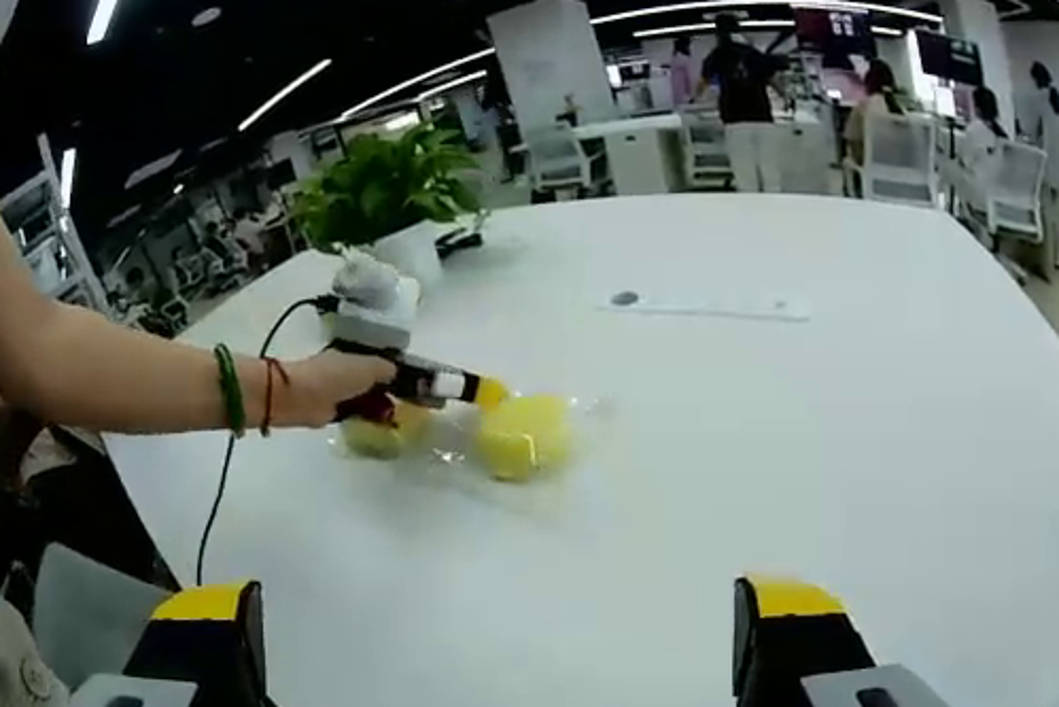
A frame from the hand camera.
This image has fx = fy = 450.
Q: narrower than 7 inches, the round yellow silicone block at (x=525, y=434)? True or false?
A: true
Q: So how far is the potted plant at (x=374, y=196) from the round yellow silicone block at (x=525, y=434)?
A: 19.7 inches
